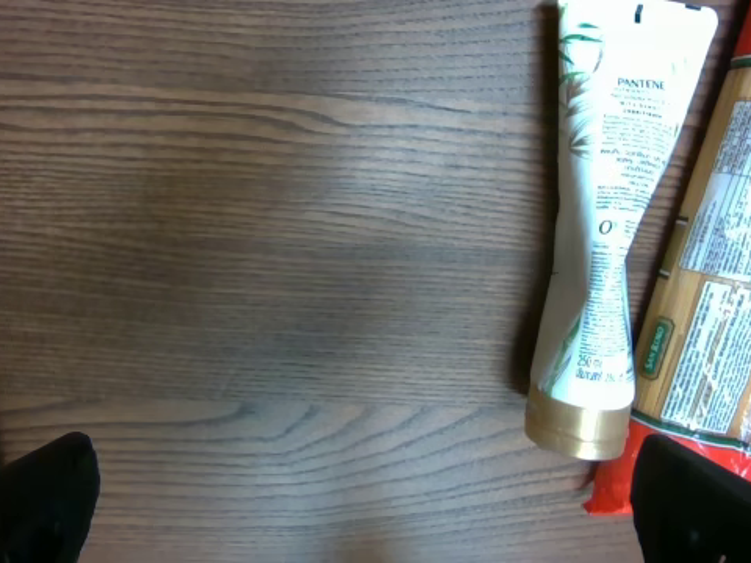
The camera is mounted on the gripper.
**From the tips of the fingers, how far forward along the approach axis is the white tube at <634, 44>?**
roughly 177 mm

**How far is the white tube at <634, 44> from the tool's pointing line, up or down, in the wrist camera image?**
69 mm up

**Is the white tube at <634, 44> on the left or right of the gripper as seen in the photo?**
right

